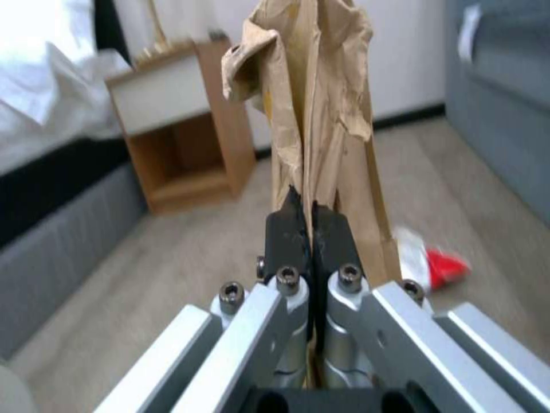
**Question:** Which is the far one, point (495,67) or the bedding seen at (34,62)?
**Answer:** the bedding seen at (34,62)

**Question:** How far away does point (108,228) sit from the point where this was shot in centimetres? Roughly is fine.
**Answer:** about 102 cm

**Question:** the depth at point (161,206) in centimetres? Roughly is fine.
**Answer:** about 115 cm

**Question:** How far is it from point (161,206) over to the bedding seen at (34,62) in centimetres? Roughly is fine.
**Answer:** about 53 cm

